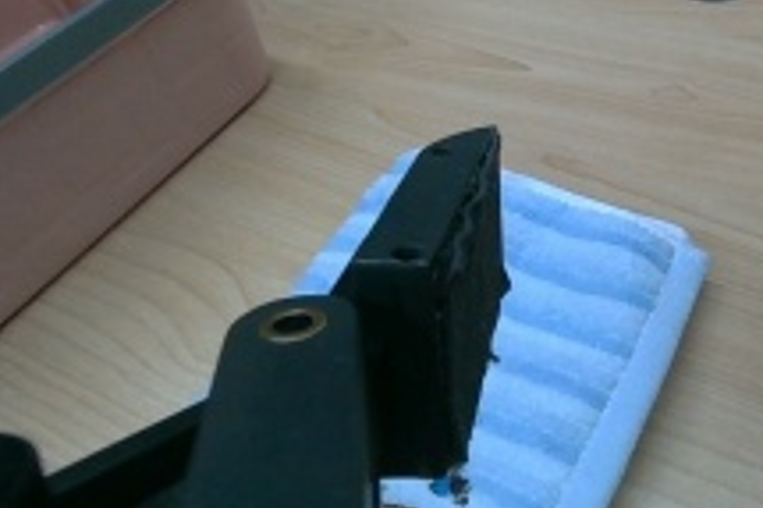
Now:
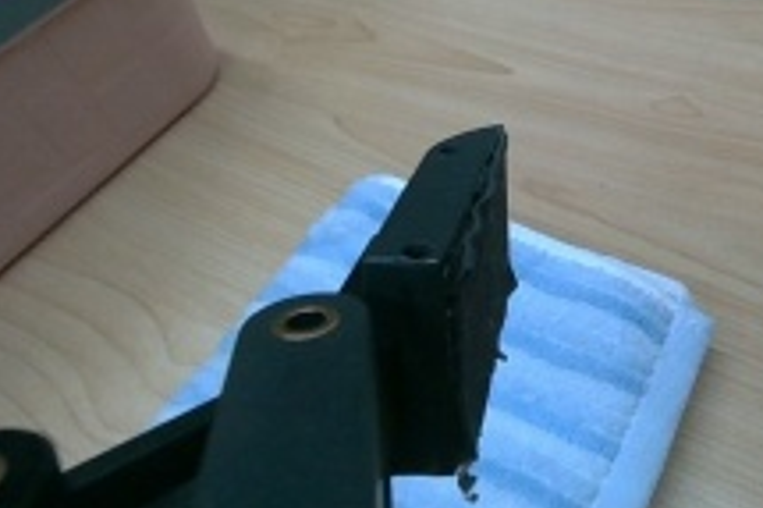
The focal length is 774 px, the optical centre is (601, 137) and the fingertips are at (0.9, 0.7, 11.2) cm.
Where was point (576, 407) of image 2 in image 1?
[594, 319]
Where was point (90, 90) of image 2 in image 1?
[171, 86]
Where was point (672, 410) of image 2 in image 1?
[675, 323]
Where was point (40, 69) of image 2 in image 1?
[135, 65]
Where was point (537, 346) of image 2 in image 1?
[562, 278]
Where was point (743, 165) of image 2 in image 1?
[732, 137]
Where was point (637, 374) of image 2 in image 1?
[646, 295]
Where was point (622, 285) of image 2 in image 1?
[632, 226]
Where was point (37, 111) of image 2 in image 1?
[128, 105]
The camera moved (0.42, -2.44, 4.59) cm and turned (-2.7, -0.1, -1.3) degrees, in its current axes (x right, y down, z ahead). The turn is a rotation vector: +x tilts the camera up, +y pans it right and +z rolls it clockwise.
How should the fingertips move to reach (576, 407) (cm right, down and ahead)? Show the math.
Match in image 1: (594, 319)
Lens distortion: small
Corrected for the turn = (594, 319) rotated by (2.7, 0.1, 1.3) degrees = (592, 281)
Parallax in y = 281 − 407 = -126 px
Pixels from centre = 281 − 137 = 144 px
Depth = (focal length × move down − pixels from centre × move ahead) ÷ parallax = (774 × (-2.44) − 144 × 4.59) ÷ (-126) = (-1888.56 − 660.96) ÷ (-126) = -2549.52 ÷ (-126) = 20.2 cm
Right of the camera = (x − centre x) × depth ÷ focal length = (576 − 601) × 20.2 ÷ 774 = -0.7 cm
Down from the camera = (y − centre y) × depth ÷ focal length = (407 − 137) × 20.2 ÷ 774 = 7.0 cm
Offset = (right, down, depth) − fingertips = (-0.7, 7.0, 20.2) − (0.9, 0.7, 11.2) = (-1.6, 6.3, 9.0) cm
Between the fingers? no
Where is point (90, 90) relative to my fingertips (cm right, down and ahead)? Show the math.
Match in image 1: (171, 86)
Lens distortion: small
Corrected for the turn = (171, 86) rotated by (2.7, 0.1, 1.3) degrees = (173, 40)
Parallax in x = 173 − 90 = 83 px
Pixels from centre = 173 − 601 = -428 px
Depth = (focal length × move right − pixels from centre × move ahead) ÷ parallax = (774 × 0.42 − (-428) × 4.59) ÷ 83 = (325.08 − (-1964.52)) ÷ 83 = 2289.6 ÷ 83 = 27.6 cm
Right of the camera = (x − centre x) × depth ÷ focal length = (90 − 601) × 27.6 ÷ 774 = -18.2 cm
Down from the camera = (y − centre y) × depth ÷ focal length = (90 − 137) × 27.6 ÷ 774 = -1.7 cm
Offset = (right, down, depth) − fingertips = (-18.2, -1.7, 27.6) − (0.9, 0.7, 11.2) = (-19.1, -2.4, 16.4) cm
Between the fingers? no
